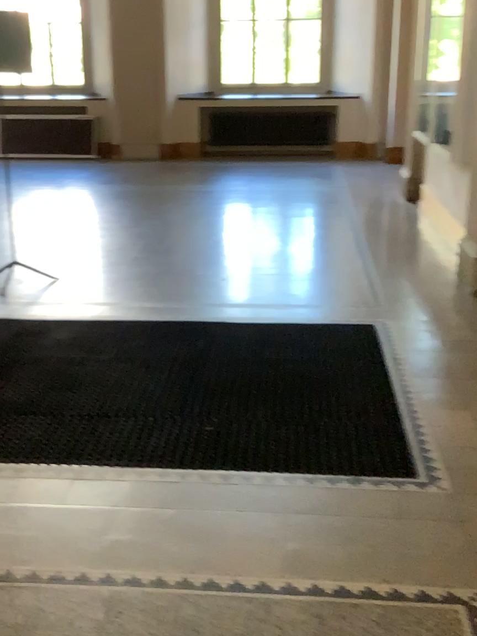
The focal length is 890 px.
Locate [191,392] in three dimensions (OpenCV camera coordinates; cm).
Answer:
(-22, 35, 413)

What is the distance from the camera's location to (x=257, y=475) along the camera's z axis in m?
3.35

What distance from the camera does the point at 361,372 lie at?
440cm

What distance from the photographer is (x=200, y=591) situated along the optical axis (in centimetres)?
263

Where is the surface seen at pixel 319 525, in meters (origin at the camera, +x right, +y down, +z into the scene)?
(0.27, 0.70, 3.00)

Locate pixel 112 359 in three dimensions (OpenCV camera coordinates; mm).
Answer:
(-643, 215, 4529)

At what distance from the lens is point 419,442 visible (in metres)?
3.64

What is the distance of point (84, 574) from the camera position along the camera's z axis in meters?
2.70

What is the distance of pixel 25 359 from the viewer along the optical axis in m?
4.52

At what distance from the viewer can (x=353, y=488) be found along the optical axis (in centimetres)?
326

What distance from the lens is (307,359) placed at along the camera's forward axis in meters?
4.56

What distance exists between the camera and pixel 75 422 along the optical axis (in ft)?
12.5
